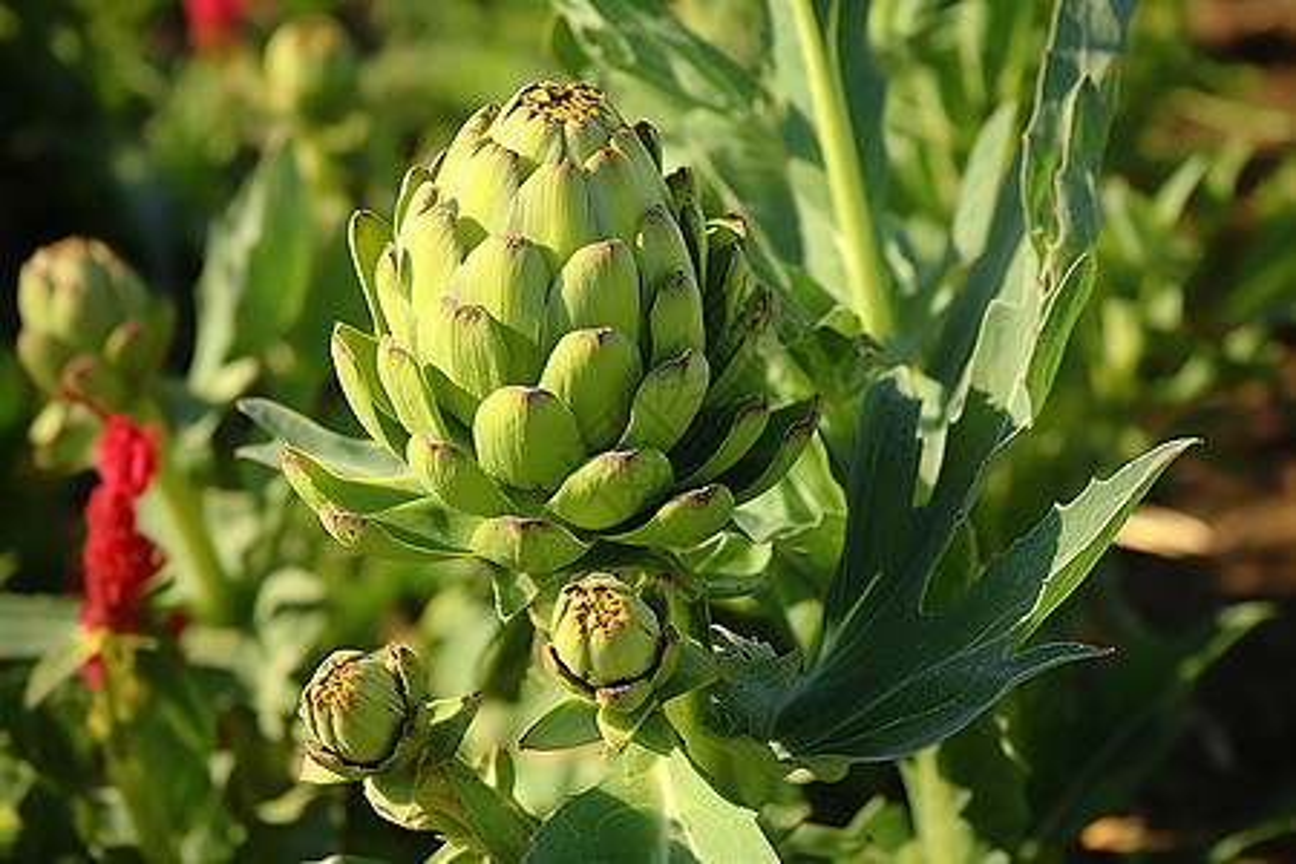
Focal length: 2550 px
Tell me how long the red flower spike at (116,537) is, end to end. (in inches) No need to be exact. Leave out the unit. 3
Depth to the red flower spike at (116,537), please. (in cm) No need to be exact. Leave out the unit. 70
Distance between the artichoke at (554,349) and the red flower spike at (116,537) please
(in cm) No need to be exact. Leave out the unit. 20
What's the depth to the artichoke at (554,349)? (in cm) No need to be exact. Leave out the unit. 55
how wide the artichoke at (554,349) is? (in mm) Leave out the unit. 102
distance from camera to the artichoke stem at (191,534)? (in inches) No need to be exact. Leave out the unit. 31
